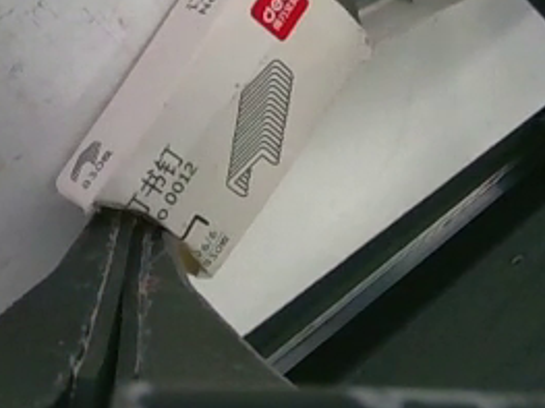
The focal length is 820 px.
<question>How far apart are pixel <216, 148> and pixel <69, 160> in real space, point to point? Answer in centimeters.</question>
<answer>2.7 cm</answer>
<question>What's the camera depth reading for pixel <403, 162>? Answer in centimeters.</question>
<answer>19.0 cm</answer>
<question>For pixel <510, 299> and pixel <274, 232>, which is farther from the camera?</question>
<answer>Pixel <510, 299></answer>
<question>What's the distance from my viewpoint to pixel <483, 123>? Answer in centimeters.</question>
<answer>20.0 cm</answer>
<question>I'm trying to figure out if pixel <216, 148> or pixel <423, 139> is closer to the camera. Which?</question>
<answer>Pixel <216, 148></answer>
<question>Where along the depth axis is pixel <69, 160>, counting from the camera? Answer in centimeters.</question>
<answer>13.9 cm</answer>
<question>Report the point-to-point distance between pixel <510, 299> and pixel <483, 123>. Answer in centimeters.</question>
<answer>5.9 cm</answer>
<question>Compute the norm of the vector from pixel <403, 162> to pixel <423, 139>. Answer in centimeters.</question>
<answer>0.7 cm</answer>
